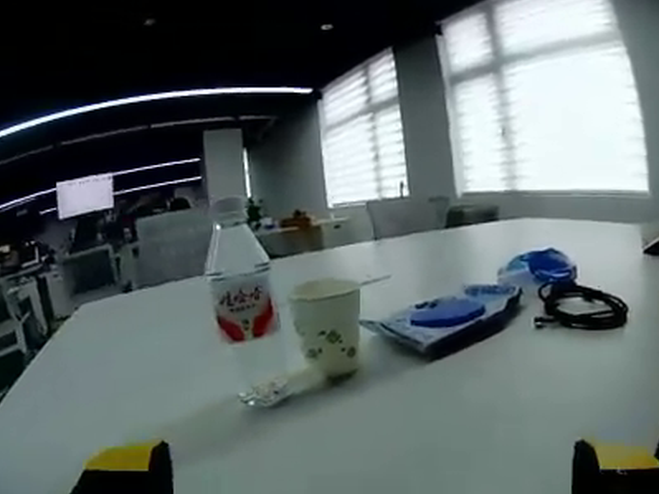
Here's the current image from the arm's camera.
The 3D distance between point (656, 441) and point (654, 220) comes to 2.25 meters.
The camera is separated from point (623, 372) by 0.21 meters.
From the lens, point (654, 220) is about 1.46 meters away.
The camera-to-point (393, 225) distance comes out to 1.76 meters.
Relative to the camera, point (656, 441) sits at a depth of 0.12 meters.
